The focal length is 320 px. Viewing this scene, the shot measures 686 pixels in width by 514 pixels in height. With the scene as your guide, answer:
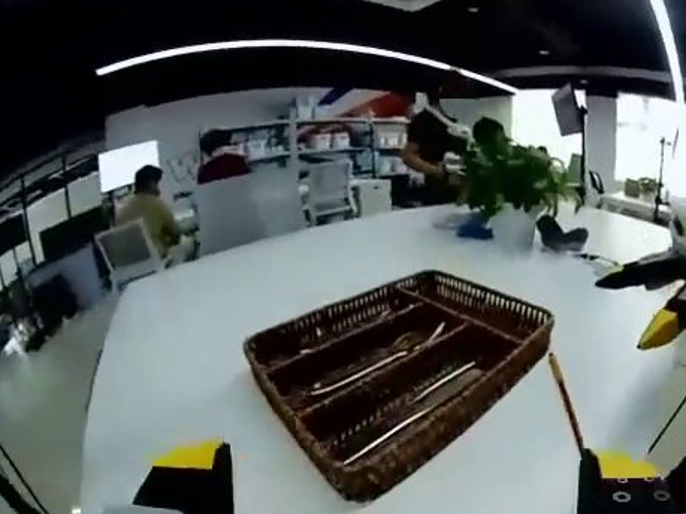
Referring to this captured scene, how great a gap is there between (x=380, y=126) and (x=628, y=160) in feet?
12.939

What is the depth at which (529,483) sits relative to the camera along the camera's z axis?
7.40 inches

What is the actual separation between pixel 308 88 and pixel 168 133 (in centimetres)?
214.3

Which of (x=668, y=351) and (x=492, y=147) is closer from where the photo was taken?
(x=668, y=351)

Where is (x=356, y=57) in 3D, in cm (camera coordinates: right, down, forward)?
(3.6, -295.6, 401.6)

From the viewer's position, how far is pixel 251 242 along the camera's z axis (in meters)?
1.123

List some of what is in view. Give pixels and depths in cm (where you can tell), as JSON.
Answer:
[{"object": "potted plant", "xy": [511, 187], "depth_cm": 74.4}, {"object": "thin wooden stick", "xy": [567, 402], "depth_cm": 26.4}, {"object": "brown wicker tray", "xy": [305, 339]}]

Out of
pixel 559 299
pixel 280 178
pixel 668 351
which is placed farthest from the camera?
pixel 280 178

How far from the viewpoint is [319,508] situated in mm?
208

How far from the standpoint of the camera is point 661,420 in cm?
18.0

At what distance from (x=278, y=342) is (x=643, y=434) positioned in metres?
0.473

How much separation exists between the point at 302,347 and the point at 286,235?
0.786 m

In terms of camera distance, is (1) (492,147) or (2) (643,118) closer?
(1) (492,147)

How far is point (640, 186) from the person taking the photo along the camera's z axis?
8.762 feet

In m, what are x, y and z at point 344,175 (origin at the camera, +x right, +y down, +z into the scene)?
(-0.005, -0.788, 3.007)

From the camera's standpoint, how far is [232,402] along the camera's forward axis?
35.4 cm

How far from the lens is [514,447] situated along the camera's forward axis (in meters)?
0.231

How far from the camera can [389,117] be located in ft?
15.814
